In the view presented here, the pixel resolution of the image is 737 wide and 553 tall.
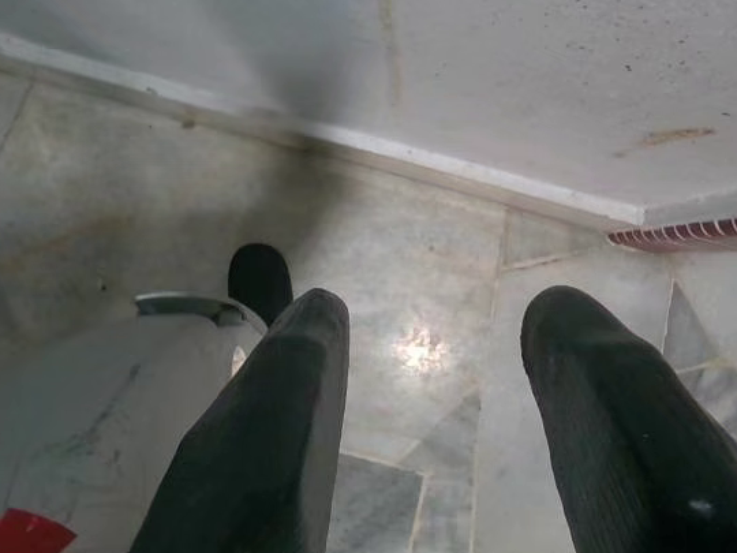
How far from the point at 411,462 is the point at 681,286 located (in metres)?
0.37

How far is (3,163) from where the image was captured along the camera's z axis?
0.64 meters

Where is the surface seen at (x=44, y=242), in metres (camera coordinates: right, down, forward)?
(-0.362, -0.038, 0.635)

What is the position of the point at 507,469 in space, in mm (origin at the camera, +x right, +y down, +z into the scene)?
(158, 221, 625)

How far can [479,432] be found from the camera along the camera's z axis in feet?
2.05

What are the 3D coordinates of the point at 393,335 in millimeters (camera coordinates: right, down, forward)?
(29, 67, 630)

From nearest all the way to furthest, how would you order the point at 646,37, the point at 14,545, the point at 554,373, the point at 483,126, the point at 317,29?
the point at 554,373 → the point at 14,545 → the point at 646,37 → the point at 317,29 → the point at 483,126

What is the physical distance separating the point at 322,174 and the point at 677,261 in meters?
0.42

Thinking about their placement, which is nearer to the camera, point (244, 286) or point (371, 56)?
point (371, 56)

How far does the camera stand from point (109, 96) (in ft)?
2.03

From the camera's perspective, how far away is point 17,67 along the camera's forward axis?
1.919 feet

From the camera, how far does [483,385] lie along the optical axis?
627mm

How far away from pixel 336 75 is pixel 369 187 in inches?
7.81

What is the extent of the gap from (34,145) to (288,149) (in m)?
0.28

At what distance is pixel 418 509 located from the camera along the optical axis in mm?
626

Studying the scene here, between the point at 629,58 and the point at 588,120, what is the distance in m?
0.10

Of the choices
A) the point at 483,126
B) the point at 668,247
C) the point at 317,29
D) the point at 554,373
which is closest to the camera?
the point at 554,373

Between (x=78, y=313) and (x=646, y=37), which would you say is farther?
(x=78, y=313)

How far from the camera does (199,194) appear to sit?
2.065 feet

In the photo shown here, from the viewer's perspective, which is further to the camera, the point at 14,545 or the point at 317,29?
the point at 317,29

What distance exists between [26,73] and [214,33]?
12.08 inches

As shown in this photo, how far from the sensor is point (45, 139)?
63.2cm

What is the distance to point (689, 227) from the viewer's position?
48.9cm
